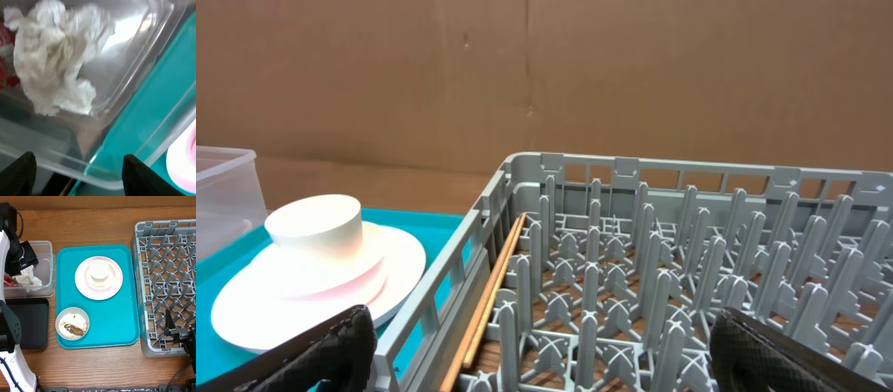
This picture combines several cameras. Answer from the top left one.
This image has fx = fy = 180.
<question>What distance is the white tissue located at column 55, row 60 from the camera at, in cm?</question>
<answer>That's 16.5cm.</answer>
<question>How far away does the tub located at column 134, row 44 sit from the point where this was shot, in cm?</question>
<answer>20.9cm, roughly.</answer>
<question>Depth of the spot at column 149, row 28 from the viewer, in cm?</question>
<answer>20.4cm or so.</answer>
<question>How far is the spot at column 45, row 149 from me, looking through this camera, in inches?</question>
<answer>10.0in, roughly.</answer>
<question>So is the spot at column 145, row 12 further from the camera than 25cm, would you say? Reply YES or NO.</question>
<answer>NO.</answer>
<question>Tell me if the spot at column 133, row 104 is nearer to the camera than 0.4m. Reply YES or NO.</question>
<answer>YES.</answer>
